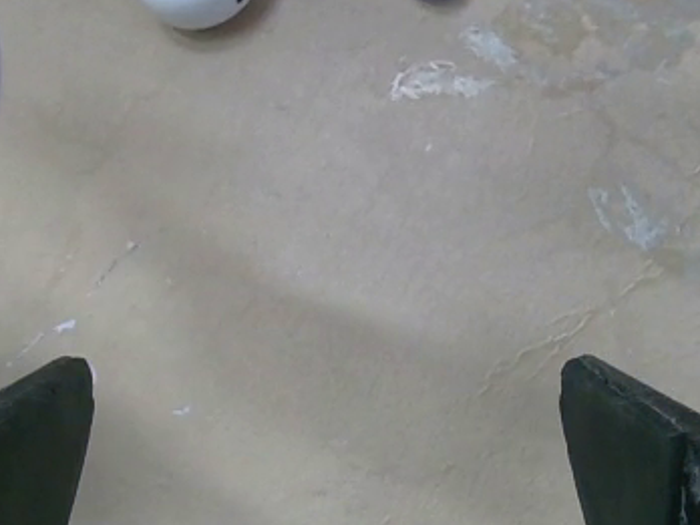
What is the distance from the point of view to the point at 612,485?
124 millimetres

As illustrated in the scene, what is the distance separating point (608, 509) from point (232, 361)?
154 mm

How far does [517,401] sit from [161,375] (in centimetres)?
11.6

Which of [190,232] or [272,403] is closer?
[272,403]

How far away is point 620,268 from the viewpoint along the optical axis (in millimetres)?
233

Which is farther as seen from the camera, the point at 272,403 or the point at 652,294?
the point at 272,403

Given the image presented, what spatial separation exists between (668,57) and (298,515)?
180mm

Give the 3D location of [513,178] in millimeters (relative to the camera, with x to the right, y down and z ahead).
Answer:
(51, -26, 248)

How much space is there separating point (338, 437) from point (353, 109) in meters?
0.108

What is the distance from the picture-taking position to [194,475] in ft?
0.821

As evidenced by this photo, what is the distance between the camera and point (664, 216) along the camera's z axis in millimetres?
234

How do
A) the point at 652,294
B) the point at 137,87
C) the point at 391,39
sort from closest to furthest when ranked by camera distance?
the point at 652,294
the point at 391,39
the point at 137,87

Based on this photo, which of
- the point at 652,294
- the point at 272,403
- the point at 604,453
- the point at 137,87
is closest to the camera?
the point at 604,453

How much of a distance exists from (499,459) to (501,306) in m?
0.045

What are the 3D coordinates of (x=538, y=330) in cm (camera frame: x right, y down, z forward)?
(5.6, 2.0, 23.5)

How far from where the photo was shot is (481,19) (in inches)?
10.41

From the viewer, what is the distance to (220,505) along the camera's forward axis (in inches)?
9.67

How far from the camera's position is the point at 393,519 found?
23.2cm

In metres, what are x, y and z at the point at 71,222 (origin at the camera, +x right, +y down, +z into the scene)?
(-0.102, -0.015, 0.286)

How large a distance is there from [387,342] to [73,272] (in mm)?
118

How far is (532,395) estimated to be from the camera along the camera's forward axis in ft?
0.757

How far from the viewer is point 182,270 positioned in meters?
0.269

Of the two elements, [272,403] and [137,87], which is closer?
[272,403]
